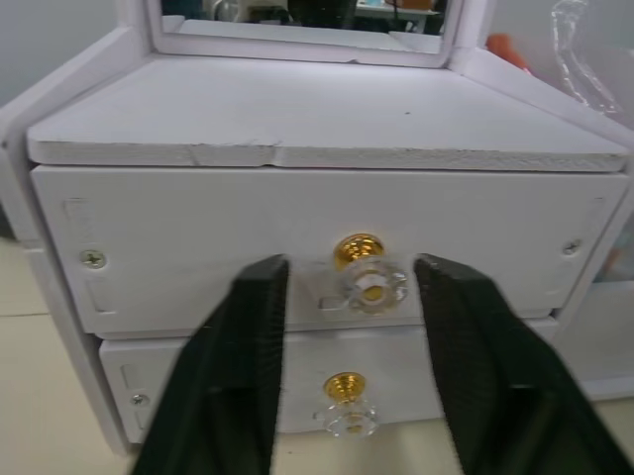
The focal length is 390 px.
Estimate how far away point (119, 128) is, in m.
0.091
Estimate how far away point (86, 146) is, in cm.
8.4
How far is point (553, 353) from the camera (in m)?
0.061
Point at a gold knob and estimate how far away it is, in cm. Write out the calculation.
Position in the image: (358, 246)
Endpoints: (334, 257), (379, 240)
Span in pixels = √((379 − 334)² + (257 − 240)²) = 48 px
Physical span ≈ 1.2 cm
Distance from the camera = focal length × physical span / span in pixels = 390 × 1.2 / 48 = 9.8 cm
